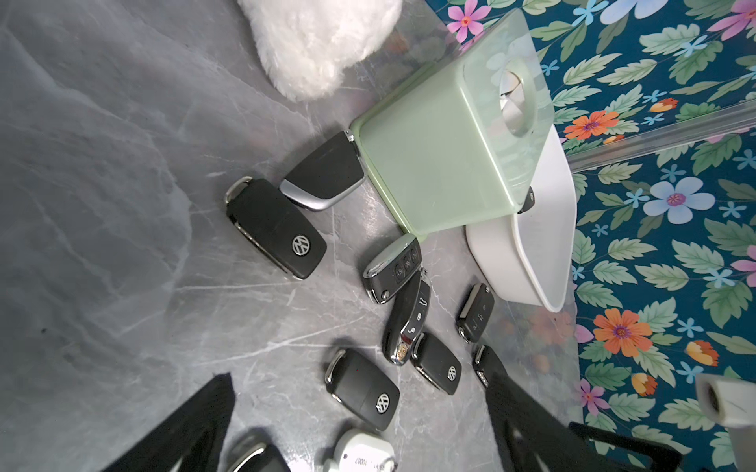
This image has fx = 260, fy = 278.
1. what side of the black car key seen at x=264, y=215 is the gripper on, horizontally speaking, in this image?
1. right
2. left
1
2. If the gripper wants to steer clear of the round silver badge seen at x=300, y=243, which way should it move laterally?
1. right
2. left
1
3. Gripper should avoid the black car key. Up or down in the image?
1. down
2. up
1
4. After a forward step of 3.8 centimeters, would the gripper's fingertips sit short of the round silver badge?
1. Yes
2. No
1
